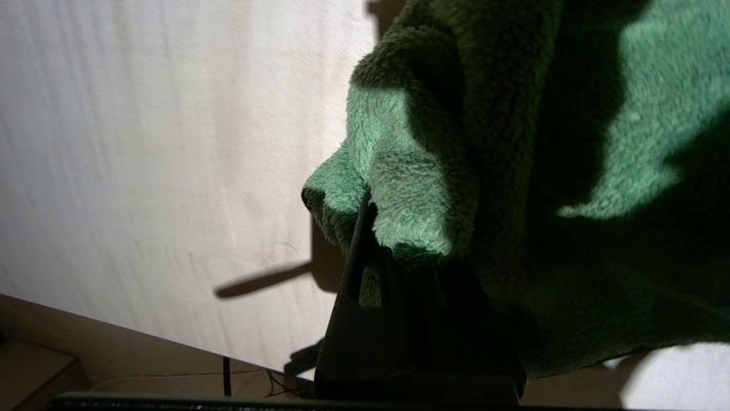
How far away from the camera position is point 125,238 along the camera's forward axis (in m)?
0.188

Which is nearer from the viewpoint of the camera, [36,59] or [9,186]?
[36,59]

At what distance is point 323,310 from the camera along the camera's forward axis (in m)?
0.177

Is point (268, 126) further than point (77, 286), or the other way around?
point (77, 286)

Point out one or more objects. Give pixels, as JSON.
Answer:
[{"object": "cloth", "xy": [410, 188]}]

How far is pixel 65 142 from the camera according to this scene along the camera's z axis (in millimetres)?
169

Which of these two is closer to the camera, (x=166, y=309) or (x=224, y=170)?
(x=224, y=170)

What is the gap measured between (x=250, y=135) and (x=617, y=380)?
179 millimetres

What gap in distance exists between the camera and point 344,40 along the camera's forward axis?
0.120 meters

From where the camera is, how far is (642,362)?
0.144 m

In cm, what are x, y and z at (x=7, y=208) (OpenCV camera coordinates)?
(-19.8, -0.1, 20.1)

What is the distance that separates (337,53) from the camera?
123 mm

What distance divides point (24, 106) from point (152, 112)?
0.070 metres

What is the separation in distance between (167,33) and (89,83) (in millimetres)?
48

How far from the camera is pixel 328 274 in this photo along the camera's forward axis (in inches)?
6.54

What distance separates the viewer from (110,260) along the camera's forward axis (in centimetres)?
20.0

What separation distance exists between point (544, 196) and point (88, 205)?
209 millimetres

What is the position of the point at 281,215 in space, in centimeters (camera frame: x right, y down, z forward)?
(-3.6, 0.2, 15.6)
